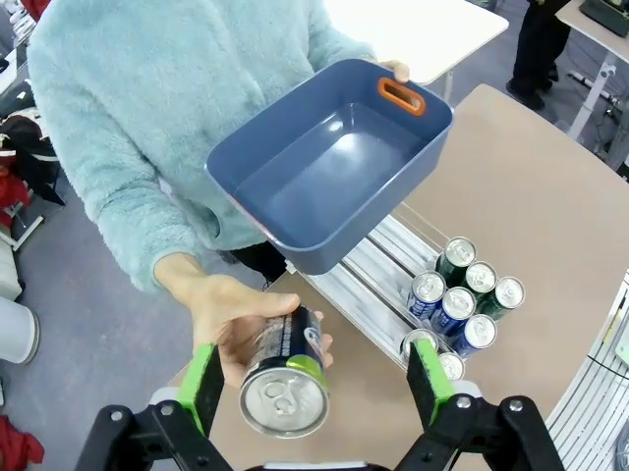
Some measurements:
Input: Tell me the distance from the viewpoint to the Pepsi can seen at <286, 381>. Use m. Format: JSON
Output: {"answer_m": 0.185}
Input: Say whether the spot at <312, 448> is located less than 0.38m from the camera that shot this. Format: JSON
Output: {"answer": false}
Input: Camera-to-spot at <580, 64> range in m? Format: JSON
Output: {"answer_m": 2.071}
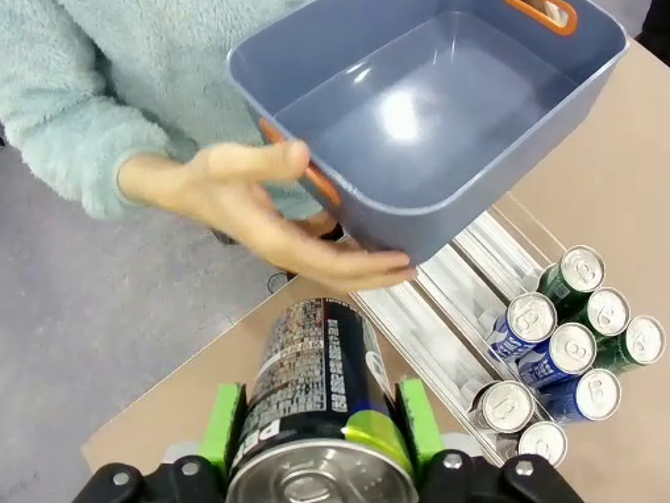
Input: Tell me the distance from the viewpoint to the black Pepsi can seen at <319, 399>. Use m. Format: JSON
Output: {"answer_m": 0.116}
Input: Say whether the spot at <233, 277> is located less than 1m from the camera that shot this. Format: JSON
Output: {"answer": false}
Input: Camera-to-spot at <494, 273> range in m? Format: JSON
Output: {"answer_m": 0.601}
